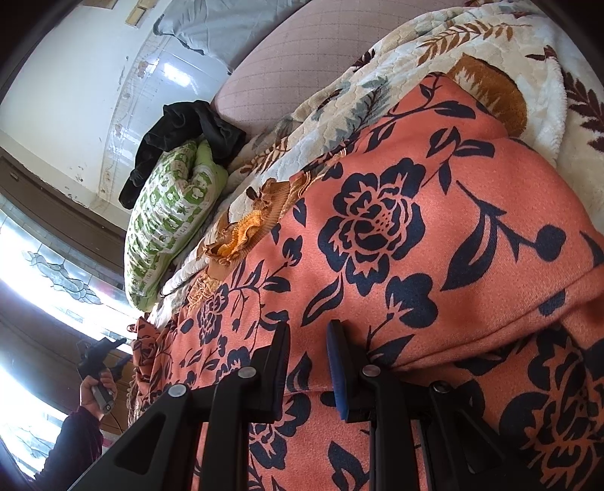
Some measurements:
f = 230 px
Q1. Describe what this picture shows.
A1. A black two-fingered gripper is in front of an orange cloth with dark flowers, with a cream leaf-patterned blanket, pillows and a black cloth behind it, and a hand holding a black device at the left.

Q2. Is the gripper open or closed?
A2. The gripper is open, with a gap between its fingers.

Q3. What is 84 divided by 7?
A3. It is 12.

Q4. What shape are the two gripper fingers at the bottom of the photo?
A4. They are long, narrow and roughly rectangular bars.

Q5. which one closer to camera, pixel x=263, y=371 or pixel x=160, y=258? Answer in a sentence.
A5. Between pixel x=263, y=371 and pixel x=160, y=258, the one closer to the camera is pixel x=263, y=371.

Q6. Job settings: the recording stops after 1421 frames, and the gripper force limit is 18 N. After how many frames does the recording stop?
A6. The recording stops after 1421 frames.

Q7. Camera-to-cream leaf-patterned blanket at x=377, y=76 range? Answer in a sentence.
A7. The cream leaf-patterned blanket at x=377, y=76 is at a depth of 222 mm.

